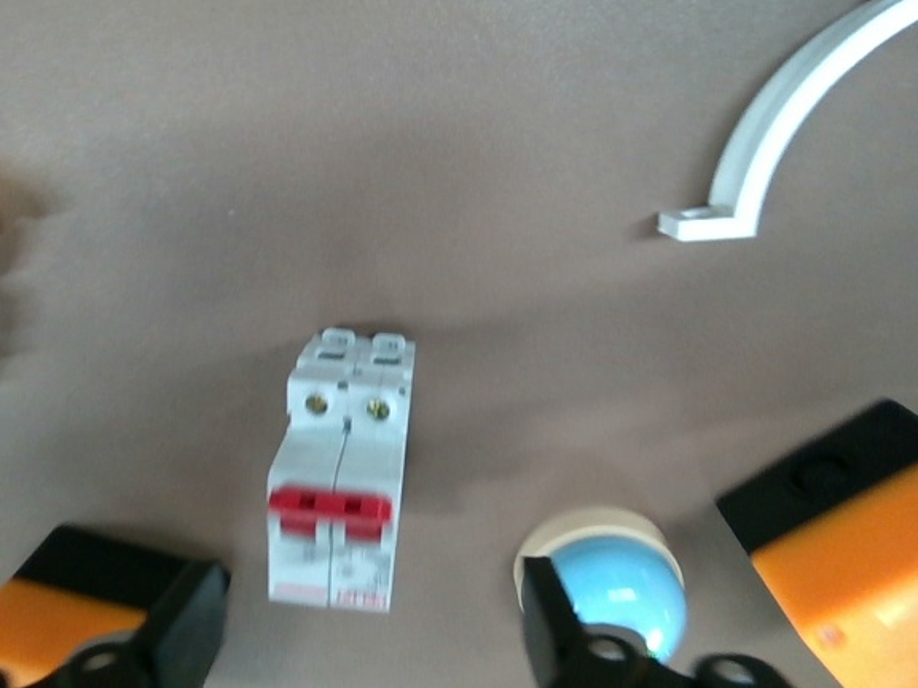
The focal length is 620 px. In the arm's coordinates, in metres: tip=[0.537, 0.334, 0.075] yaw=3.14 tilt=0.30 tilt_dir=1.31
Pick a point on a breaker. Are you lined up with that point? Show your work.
Breaker: pixel (335, 480)
Going straight down, the gripper lands at: (374, 560)
Offset right in the image ≈ -0.010 m
Offset up in the image ≈ 0.024 m
Image right, in the arm's axes = (cos(yaw), sin(yaw)) = (cos(3.14), sin(3.14)) = (-1.000, 0.002)
Image up, in the arm's axes = (-sin(yaw), cos(yaw)) = (-0.002, -1.000)
Move = offset right × image right + offset up × image up = -0.010 × (-1.000, 0.002) + 0.024 × (-0.002, -1.000) = (0.010, -0.024) m
Target = tip + move = (0.537, 0.334) + (0.010, -0.024) = (0.547, 0.310) m
Length of the move = √(0.010² + (-0.024)²) = 0.026 m
Lined up (within 0.02 m)? 0.026 ≥ 0.02, so no
